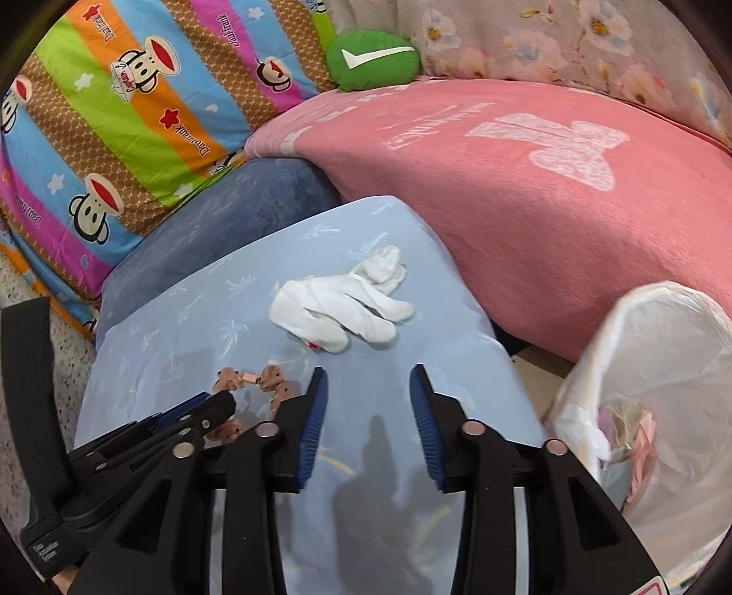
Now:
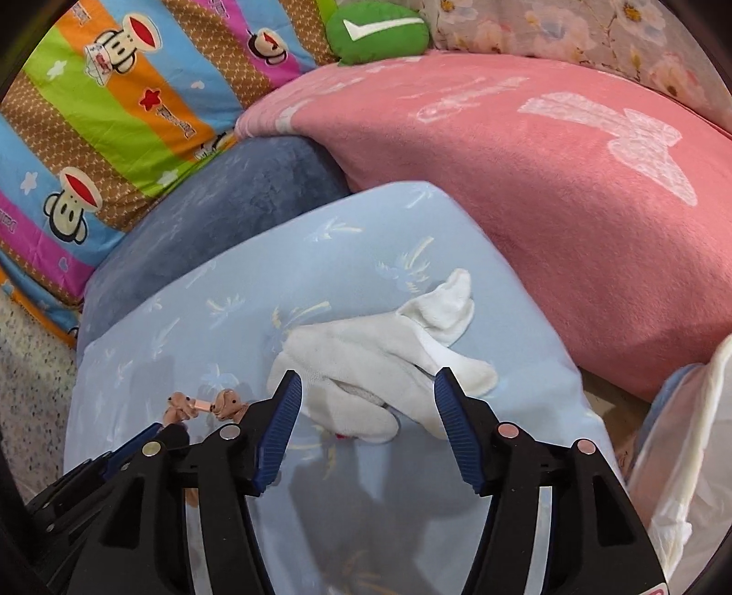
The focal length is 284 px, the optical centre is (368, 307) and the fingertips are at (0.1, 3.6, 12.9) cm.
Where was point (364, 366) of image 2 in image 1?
[328, 301]
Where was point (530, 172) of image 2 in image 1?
[465, 183]
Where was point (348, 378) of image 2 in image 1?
[318, 309]
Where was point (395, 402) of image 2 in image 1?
[346, 323]
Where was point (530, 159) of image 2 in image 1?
[465, 173]
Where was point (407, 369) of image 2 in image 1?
[354, 303]
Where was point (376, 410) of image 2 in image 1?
[335, 329]
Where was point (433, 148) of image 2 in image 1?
[399, 170]
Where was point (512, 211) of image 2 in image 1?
[458, 214]
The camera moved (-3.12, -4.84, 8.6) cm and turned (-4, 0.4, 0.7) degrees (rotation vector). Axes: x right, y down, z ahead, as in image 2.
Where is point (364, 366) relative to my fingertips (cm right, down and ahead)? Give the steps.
Same point in image 1: (328, 301)
Lens distortion: small
Corrected for the turn = (328, 301) rotated by (4, -0.4, -0.7) degrees = (326, 282)
Parallax in y = 282 − 366 = -84 px
Pixels from centre = 282 − 307 = -25 px
Depth = (focal length × move down − pixels from centre × move ahead) ÷ parallax = (284 × (-4.84) − (-25) × 8.6) ÷ (-84) = (-1374.56 − (-215)) ÷ (-84) = -1159.56 ÷ (-84) = 13.8 cm
Right of the camera = (x − centre x) × depth ÷ focal length = (364 − 368) × 13.8 ÷ 284 = -0.2 cm
Down from the camera = (y − centre y) × depth ÷ focal length = (366 − 307) × 13.8 ÷ 284 = 2.9 cm
Offset = (right, down, depth) − fingertips = (-0.2, 2.9, 13.8) − (0.1, 3.6, 12.9) = (-0.3, -0.7, 0.9) cm
Is that point where the fingertips would close? maybe
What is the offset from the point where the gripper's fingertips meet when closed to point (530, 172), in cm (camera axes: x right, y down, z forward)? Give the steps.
Same point in image 1: (465, 183)
Lens distortion: too large to triangulate
Estimated depth ≈ 19.5 cm
Right of the camera ≈ 14.0 cm
Down from the camera ≈ -11.7 cm
Offset = (right, down, depth) − fingertips = (14.0, -11.7, 19.5) − (0.1, 3.6, 12.9) = (13.9, -15.3, 6.6) cm
Is that point where the fingertips would close? no
